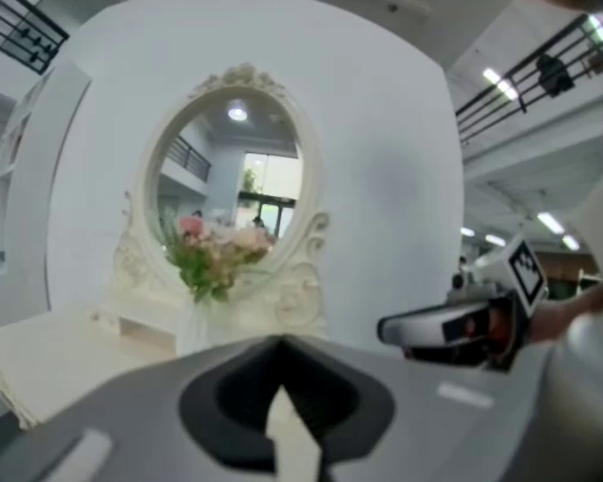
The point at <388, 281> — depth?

Somewhere near 19.9 inches.

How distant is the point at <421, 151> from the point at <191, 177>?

The distance is about 29.3 inches.

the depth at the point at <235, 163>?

That's 18.7 inches.

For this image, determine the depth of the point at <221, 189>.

Somewhere near 18.6 inches.

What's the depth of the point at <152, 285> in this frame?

It's roughly 16.1 inches from the lens.

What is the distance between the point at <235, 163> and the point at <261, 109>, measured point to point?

It comes to 7.4 inches.

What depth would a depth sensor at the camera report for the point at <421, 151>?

Somewhere near 20.6 inches.

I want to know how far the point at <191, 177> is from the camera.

That's 18.3 inches.

